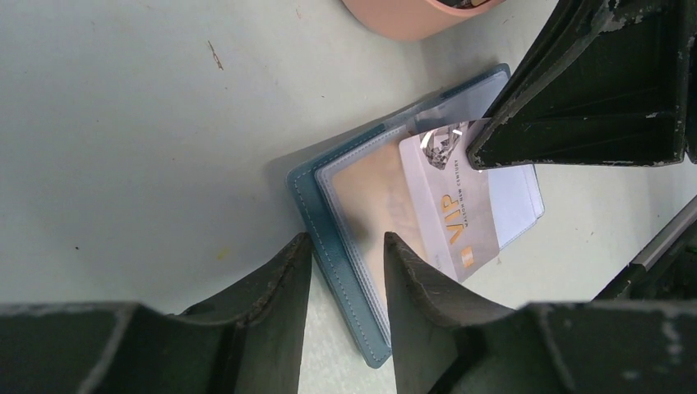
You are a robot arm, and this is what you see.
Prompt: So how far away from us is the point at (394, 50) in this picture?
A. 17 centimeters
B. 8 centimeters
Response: A

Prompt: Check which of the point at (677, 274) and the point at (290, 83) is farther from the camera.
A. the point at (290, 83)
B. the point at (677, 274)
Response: B

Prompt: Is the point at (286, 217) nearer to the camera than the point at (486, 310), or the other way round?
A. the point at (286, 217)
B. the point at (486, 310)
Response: B

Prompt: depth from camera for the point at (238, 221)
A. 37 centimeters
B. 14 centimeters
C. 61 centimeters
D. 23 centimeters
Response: B

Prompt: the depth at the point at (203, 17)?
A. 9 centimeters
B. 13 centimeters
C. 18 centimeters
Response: B

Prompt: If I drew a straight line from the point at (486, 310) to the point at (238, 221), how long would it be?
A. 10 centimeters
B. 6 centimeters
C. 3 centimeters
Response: A

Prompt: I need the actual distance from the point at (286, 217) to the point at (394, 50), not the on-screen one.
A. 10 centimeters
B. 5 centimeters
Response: A

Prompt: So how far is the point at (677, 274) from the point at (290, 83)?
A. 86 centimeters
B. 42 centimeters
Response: B

